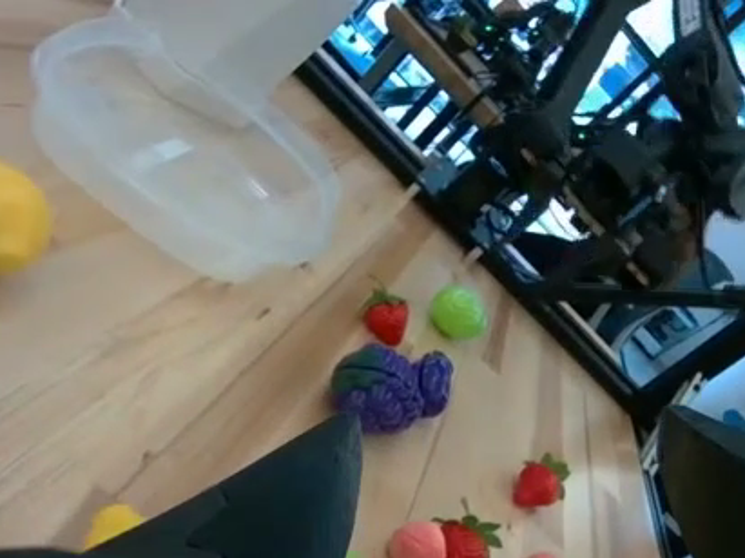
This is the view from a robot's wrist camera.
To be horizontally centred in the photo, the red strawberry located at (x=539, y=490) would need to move left.
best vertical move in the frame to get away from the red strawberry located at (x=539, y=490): up
